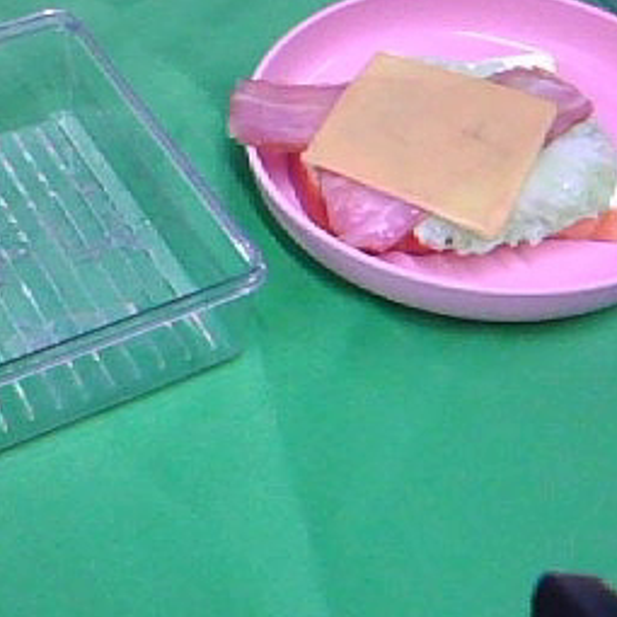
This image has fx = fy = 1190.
Is the yellow cheese square too wide for a 20 centimeters grip? Answer yes or no. -> no
With the wrist camera held in place, toward which side should the yellow cheese square be moved to centre it horizontally in the image? -> left
